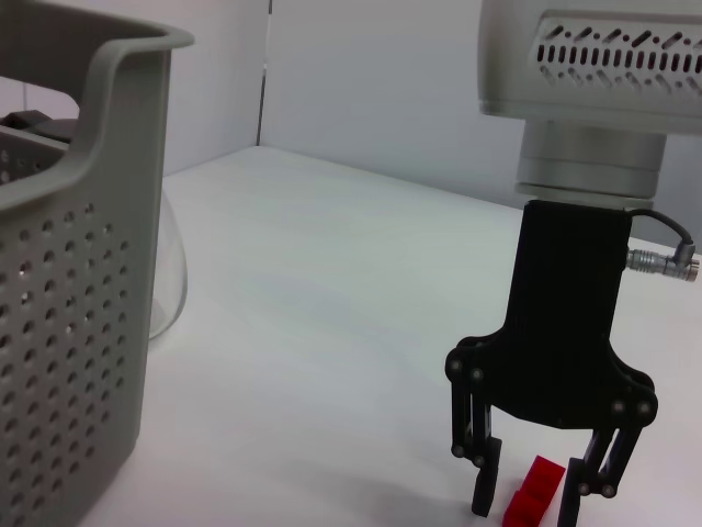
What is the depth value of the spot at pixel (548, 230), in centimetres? 25.4 centimetres
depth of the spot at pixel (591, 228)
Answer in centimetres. 24.9 centimetres
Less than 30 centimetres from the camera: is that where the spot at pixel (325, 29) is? no
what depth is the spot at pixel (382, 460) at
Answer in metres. 0.339 metres
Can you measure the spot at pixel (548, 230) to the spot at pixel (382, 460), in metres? 0.152 metres
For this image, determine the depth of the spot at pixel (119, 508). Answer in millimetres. 287 millimetres
